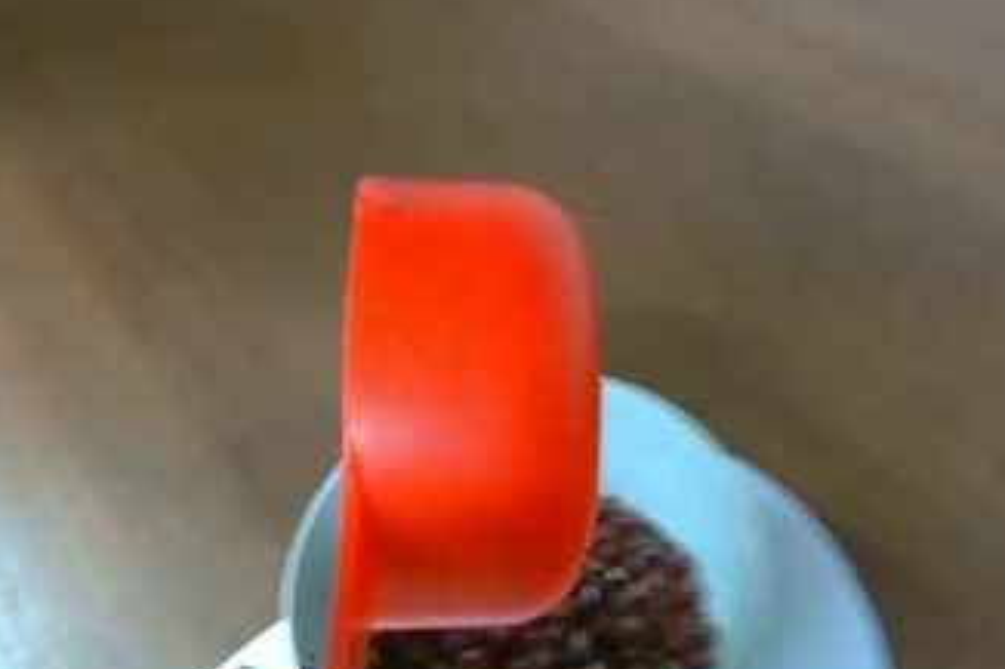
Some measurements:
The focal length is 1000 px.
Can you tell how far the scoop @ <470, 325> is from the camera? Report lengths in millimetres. 105
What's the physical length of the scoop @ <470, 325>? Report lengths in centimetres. 5.1
